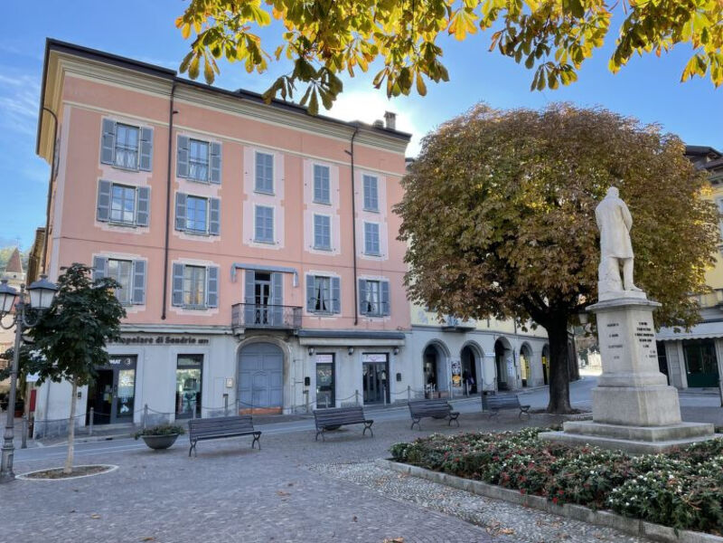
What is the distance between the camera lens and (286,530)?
21.1ft

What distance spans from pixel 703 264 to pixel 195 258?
20.4 meters

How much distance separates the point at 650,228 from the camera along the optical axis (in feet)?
51.1

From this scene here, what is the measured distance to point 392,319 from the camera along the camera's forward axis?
31000 mm

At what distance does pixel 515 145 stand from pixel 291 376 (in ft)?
51.6

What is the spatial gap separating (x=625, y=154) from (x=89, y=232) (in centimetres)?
2069

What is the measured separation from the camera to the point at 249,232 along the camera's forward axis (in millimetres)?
27188

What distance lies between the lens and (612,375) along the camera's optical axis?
9.79 meters

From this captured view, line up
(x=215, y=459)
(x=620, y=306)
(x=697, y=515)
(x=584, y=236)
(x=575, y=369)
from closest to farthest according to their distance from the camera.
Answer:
1. (x=697, y=515)
2. (x=620, y=306)
3. (x=215, y=459)
4. (x=584, y=236)
5. (x=575, y=369)

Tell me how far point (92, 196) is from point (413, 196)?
1395cm

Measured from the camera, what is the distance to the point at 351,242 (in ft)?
99.4

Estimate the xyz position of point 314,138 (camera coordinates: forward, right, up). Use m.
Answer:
(30.22, -2.63, 7.39)

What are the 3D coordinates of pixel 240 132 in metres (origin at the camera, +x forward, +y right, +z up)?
(27.89, -6.18, 7.10)

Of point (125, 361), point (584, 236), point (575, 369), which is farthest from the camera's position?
point (575, 369)

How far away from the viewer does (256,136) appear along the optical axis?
2834cm

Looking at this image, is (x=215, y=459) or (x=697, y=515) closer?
(x=697, y=515)

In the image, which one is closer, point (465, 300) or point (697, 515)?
point (697, 515)

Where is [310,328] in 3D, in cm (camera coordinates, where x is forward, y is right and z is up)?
(2784, -261, -293)

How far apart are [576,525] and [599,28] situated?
17.4ft

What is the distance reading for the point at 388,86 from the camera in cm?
512

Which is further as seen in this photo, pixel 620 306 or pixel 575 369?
pixel 575 369

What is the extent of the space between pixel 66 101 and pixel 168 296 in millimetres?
9329

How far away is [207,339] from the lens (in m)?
25.0
